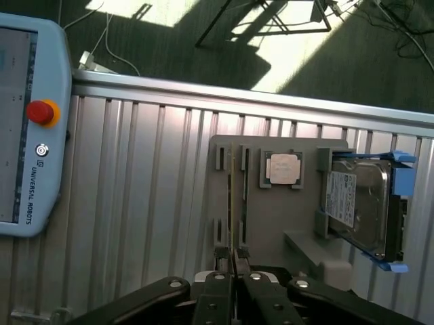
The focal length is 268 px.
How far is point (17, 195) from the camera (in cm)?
36.2
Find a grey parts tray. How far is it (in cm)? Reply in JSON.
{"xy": [270, 223], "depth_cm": 39.9}
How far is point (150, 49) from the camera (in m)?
1.178
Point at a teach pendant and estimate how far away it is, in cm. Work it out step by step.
Location: (30, 122)
Edges: (36, 17), (36, 234)
Span in the image = 234 - 17 = 217 px
Real span ≈ 29.3 cm
Depth = focal length · real span / span in the image = 268 · 29.3 / 217 = 36.2 cm
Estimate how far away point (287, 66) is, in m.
1.208
